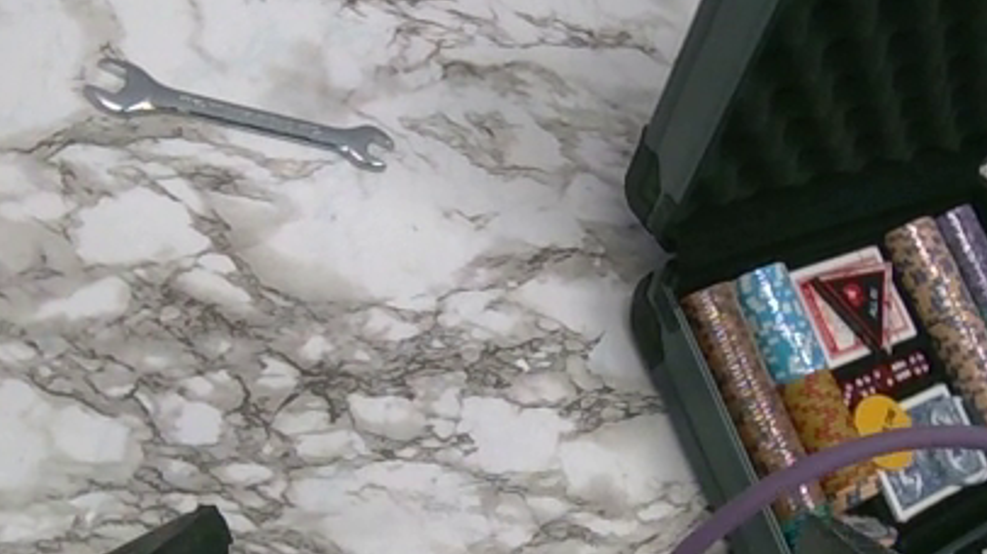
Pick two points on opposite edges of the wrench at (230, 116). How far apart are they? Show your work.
Physical size ≈ 13.0 cm
Edge pixels: (121, 88), (377, 155)
Size in pixels = √((377 − 121)² + (155 − 88)²) = 265 px
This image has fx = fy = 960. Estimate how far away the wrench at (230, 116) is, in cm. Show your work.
Distance from the camera = focal length × physical size / size in pixels = 960 × 13.0 / 265 = 47.1 cm
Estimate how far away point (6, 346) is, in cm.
40.9
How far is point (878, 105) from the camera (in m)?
0.551
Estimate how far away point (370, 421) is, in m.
0.472
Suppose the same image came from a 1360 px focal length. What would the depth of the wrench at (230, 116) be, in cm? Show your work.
Distance from the camera = focal length × physical size / size in pixels = 1360 × 13.0 / 265 = 66.7 cm
